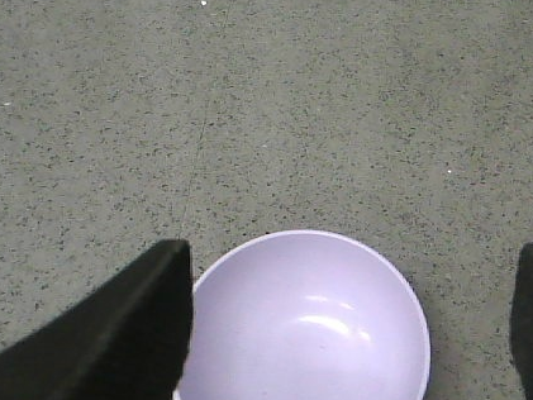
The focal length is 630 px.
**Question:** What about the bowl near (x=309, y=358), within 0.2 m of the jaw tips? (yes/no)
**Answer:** no

